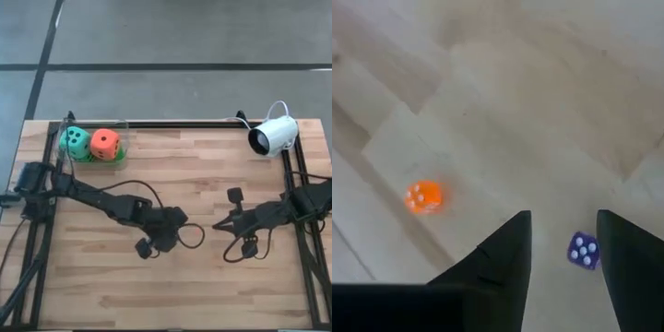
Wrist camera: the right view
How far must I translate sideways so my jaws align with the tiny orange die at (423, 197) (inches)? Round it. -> left: 3 inches
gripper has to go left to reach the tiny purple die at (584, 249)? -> nope
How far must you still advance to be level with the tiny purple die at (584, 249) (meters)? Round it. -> around 0.02 meters
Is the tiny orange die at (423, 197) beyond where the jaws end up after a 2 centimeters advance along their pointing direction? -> yep
